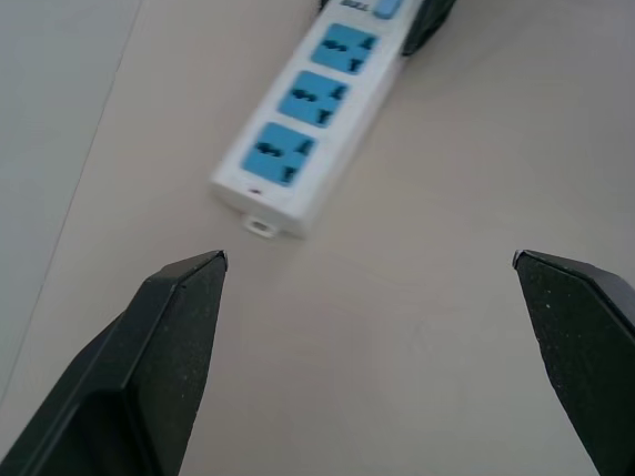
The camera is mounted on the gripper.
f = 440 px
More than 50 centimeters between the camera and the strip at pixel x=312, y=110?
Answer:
no
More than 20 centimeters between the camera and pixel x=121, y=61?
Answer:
yes
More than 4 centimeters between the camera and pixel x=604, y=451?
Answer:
yes
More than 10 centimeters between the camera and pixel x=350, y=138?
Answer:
yes
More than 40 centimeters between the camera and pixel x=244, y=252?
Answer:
no
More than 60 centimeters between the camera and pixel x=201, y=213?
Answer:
no
